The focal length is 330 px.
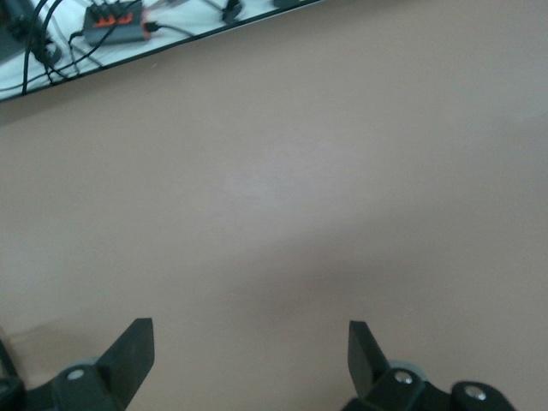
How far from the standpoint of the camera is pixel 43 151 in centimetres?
53.5

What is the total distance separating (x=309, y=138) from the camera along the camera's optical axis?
518mm

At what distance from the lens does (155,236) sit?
1.730 feet

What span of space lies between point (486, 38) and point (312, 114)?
293 millimetres

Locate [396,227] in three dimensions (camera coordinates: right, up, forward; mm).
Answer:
(185, -32, 512)

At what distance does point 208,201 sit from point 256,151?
0.357ft

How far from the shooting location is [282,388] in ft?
1.695

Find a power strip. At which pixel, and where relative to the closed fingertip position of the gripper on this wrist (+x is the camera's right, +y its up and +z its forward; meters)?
(111, 13), offset (-0.239, 0.354, 0.334)

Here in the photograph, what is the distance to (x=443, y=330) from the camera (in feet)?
1.665

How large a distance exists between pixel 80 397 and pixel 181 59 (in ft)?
1.731

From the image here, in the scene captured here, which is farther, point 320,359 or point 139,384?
point 320,359

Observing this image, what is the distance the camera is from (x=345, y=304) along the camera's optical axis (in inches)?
20.24

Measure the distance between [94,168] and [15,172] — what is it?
133 millimetres

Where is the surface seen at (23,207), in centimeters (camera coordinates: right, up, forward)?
(-41.3, -0.1, 53.6)

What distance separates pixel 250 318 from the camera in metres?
0.520

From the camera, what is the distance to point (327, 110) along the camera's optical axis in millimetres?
517

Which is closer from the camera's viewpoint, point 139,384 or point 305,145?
point 139,384
